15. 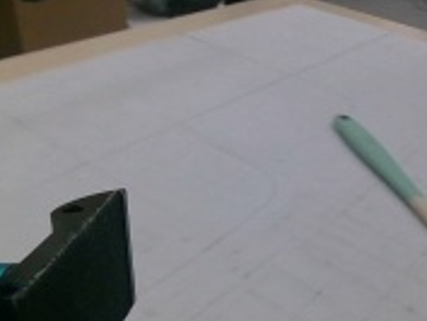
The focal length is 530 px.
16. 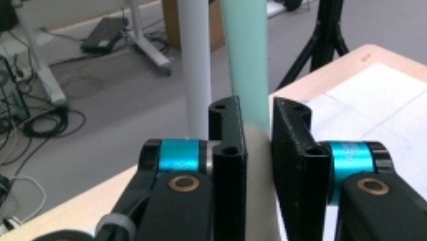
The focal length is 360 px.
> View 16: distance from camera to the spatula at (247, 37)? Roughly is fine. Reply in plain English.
Roughly 133 millimetres.
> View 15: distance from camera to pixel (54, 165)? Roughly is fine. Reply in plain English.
Its depth is about 310 millimetres.
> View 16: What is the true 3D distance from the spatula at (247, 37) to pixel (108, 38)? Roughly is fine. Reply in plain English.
Roughly 2350 millimetres.
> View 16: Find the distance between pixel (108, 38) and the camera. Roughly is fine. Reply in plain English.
The depth is 2323 millimetres.
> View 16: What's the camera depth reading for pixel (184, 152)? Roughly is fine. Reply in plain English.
Its depth is about 88 millimetres.
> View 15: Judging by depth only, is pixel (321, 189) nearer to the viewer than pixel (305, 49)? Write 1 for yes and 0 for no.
1
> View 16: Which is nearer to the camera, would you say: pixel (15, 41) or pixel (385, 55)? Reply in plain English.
It's pixel (385, 55).
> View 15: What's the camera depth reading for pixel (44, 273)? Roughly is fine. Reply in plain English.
The depth is 75 millimetres.
